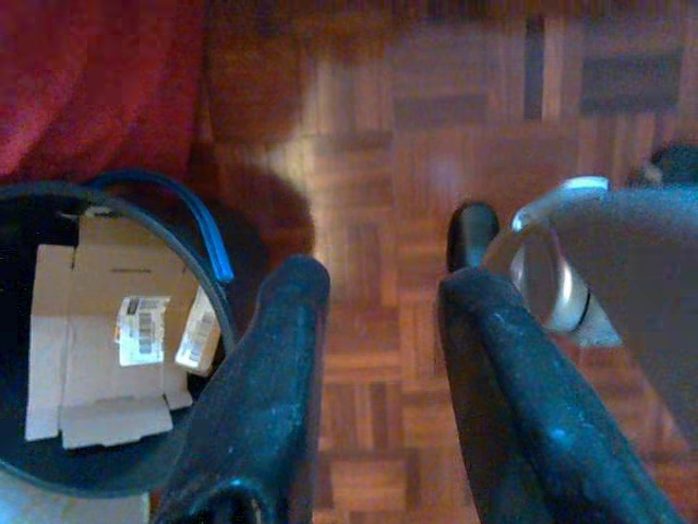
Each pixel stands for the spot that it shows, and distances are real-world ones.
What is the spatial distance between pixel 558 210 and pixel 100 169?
17.12 inches

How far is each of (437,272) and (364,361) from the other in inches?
7.21

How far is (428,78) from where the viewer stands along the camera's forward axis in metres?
0.595

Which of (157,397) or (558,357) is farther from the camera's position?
(157,397)

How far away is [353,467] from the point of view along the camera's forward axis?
75.8 centimetres

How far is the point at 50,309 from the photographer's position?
456 mm

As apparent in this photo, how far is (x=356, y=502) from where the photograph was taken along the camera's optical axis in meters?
0.780

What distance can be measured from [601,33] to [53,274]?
2.322 feet

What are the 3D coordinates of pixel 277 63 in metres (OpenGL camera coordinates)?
(-0.100, 0.268, -0.595)

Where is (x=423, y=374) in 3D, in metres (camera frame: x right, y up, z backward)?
(0.113, -0.176, -0.692)

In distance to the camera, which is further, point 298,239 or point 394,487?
point 394,487

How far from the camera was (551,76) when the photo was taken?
1.923 ft

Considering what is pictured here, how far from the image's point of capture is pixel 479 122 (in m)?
0.604

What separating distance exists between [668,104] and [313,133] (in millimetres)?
476

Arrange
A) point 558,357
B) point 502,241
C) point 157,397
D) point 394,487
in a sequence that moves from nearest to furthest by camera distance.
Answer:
point 558,357
point 502,241
point 157,397
point 394,487

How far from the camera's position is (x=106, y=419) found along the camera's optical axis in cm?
48.8

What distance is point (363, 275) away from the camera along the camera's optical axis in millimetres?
672

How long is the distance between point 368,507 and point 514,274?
0.616 meters

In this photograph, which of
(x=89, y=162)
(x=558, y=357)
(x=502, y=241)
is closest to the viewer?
(x=558, y=357)

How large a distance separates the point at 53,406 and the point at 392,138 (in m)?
0.519

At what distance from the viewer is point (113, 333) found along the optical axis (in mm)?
496

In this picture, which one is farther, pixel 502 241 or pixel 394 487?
pixel 394 487

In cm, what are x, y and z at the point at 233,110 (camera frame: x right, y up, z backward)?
(-16.5, 21.2, -61.8)
